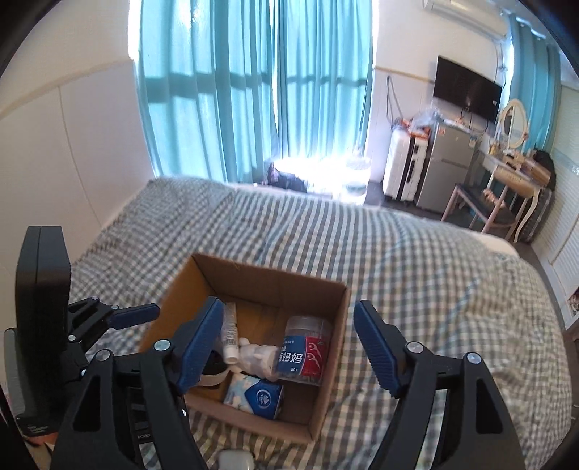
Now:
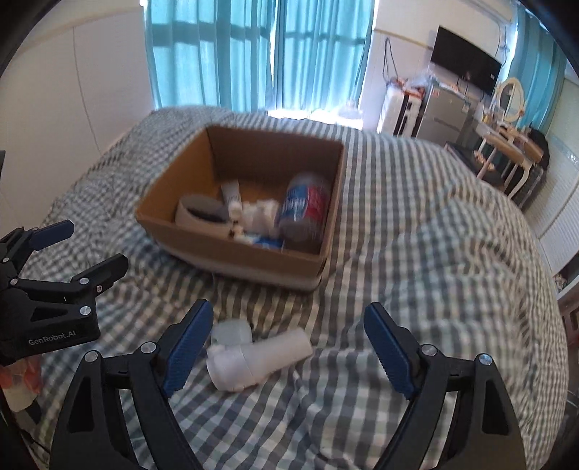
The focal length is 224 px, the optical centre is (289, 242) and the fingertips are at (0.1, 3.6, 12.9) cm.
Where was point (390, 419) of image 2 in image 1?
out of view
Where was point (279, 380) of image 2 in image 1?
out of view
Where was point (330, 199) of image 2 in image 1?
[330, 342]
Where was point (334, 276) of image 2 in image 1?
[331, 414]
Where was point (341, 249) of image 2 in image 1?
[341, 384]
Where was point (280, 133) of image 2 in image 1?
[276, 270]
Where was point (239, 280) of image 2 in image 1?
[238, 427]
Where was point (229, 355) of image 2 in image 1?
out of view
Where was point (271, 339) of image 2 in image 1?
out of view
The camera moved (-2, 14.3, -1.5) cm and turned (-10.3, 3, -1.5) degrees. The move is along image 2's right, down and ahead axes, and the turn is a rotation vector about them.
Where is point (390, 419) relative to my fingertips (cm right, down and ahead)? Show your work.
Match in image 1: out of view, so can't triangulate
Depth ≈ 11.6 cm
Right of the camera ≈ 7.6 cm
Down from the camera ≈ 13.5 cm
From the fingertips = (right, down, depth) − fingertips = (7.6, 13.5, 11.6) − (0.1, 3.6, 12.9) = (7.5, 9.9, -1.3) cm
Is that point where the fingertips would close? no
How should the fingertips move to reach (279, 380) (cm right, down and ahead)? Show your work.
Match in image 1: out of view, so can't triangulate
Depth ≈ 18.4 cm
Right of the camera ≈ -1.0 cm
Down from the camera ≈ 13.2 cm
From the fingertips = (right, down, depth) − fingertips = (-1.0, 13.2, 18.4) − (0.1, 3.6, 12.9) = (-1.1, 9.6, 5.5) cm
Is that point where the fingertips would close? no
